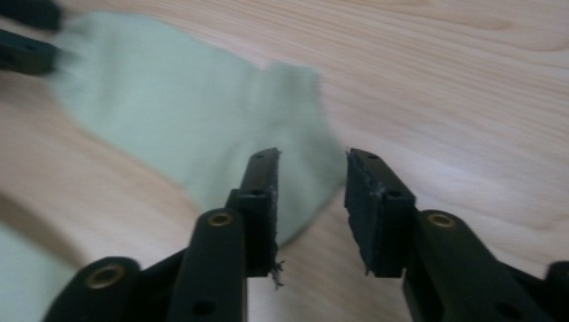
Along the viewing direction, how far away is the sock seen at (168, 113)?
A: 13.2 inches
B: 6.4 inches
B: 6.4 inches
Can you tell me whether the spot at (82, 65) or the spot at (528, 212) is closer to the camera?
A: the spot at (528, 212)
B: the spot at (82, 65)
A: the spot at (528, 212)
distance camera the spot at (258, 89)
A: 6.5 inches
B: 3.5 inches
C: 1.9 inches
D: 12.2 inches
A: 6.5 inches
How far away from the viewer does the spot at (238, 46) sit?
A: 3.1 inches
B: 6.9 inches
B: 6.9 inches
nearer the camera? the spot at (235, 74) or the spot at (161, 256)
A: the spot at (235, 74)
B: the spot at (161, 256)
B: the spot at (161, 256)
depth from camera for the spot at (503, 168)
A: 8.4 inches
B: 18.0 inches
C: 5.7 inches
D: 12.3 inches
C: 5.7 inches
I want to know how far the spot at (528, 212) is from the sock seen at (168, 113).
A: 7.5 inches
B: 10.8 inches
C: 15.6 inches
A: 7.5 inches
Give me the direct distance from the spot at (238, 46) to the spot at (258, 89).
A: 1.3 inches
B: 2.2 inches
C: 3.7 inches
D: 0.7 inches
A: 1.3 inches
